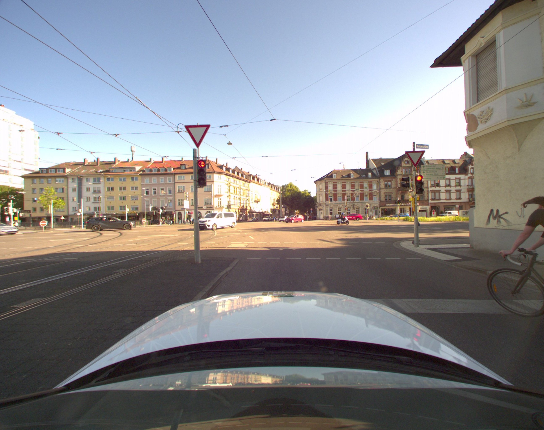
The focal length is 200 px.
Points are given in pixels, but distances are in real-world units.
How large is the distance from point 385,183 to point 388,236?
5102 centimetres

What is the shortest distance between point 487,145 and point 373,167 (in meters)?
59.2

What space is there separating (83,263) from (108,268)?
139 centimetres

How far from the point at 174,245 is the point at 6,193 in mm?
97862

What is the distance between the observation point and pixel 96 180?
192ft

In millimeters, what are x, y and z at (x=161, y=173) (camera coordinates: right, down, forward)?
(-32488, -11257, 58062)

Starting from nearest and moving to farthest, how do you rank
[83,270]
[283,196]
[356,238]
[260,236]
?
[83,270] → [356,238] → [260,236] → [283,196]

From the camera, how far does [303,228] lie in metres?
20.1

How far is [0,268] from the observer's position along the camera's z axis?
6121 mm

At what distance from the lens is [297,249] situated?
8.54 m

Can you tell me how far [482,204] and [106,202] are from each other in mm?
75819

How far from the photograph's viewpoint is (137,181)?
5849 centimetres

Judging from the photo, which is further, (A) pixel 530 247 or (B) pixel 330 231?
(B) pixel 330 231

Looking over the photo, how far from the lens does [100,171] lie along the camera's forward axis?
61896 millimetres

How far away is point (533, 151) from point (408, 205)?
5684cm

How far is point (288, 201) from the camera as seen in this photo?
222ft

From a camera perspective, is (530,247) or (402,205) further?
(402,205)

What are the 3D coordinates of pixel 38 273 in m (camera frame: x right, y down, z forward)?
(-6.21, 1.55, 5.31)

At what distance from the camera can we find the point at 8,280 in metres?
4.74

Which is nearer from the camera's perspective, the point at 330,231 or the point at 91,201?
the point at 330,231

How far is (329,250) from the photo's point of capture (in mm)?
8546

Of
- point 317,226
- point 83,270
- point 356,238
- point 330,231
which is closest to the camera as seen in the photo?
point 83,270

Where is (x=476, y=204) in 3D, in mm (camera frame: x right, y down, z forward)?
(7368, -340, 7472)
